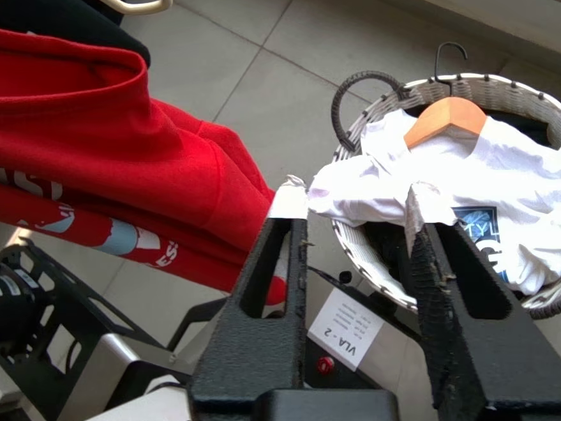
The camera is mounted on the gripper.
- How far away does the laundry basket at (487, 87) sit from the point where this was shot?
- about 571 mm
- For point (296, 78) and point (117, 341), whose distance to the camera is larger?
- point (296, 78)
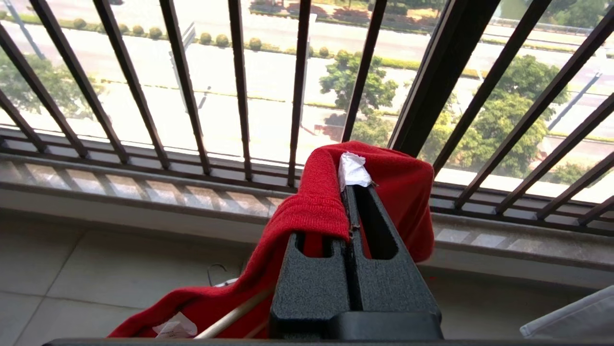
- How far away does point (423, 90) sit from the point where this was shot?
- about 669 mm
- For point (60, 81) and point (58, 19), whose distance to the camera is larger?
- point (60, 81)
